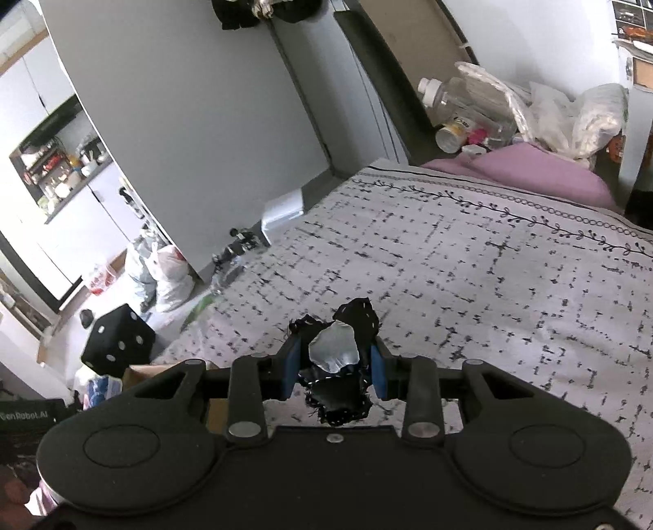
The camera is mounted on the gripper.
At what distance from the camera does point (509,339) appear?
25.9 cm
Point (171,230) is how far from the camera?
122.7 cm
How much distance separates the camera from point (498,336)?
26.7 cm
In three-dimensional space, how far apart are point (509,339) and point (498,336)?
1.2 cm
Give me the depth of point (264,348).
38.1 cm
Judging from the image, how far is point (424,54) from point (264,348)?
73.2 cm
What's the depth of point (333,180) in this frame?
165.2 cm
